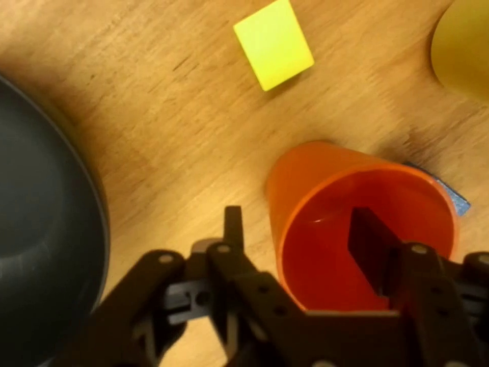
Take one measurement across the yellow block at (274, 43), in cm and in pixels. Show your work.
Real size ~ 2.8 cm
Edge pixels: (247, 57), (301, 31)
Size in the image = sqrt((301 - 247)**2 + (57 - 31)**2) = 60 px
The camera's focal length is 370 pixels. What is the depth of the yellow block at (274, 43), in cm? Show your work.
Depth = focal length * real size / size in the image = 370 * 2.8 / 60 = 17.3 cm
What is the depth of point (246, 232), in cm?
24.2
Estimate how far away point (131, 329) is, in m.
0.09
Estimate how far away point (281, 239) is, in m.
0.15
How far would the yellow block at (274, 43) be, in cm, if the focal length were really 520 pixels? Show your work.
Depth = focal length * real size / size in the image = 520 * 2.8 / 60 = 24.3 cm
